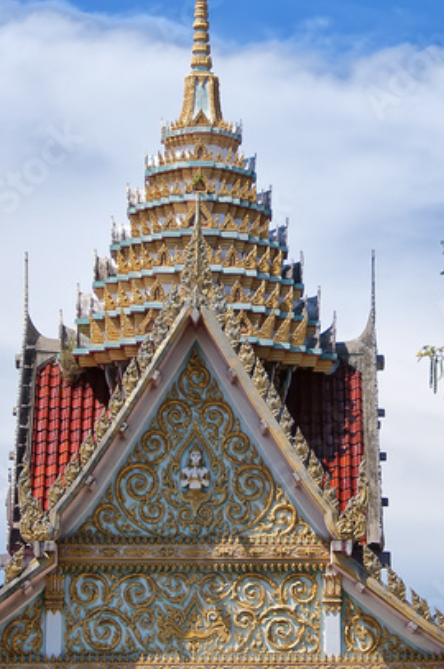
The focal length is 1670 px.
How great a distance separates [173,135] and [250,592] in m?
10.9

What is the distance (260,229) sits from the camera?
2917 cm

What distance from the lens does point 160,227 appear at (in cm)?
2906

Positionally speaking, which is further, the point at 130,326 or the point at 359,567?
the point at 130,326

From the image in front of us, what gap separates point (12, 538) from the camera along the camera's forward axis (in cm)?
2786

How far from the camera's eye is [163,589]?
22180 millimetres

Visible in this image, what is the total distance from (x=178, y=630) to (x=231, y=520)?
63.1 inches

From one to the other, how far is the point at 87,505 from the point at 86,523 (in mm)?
237

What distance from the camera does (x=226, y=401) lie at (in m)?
23.0

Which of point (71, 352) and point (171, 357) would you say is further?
point (71, 352)

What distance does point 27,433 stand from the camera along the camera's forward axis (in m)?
28.7

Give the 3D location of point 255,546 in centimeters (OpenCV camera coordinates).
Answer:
(45, 281, 2230)

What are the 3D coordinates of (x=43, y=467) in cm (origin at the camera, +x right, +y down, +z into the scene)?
(-293, 219, 2799)

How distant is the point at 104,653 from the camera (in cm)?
2189

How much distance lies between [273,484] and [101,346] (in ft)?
20.3

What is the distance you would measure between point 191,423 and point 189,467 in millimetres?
650

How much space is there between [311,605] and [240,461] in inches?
84.7

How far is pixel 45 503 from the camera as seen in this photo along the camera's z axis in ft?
90.9

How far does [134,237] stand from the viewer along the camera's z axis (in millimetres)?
29250

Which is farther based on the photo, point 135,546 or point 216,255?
point 216,255

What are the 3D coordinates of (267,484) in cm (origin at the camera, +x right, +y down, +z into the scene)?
(61, 201, 2263)
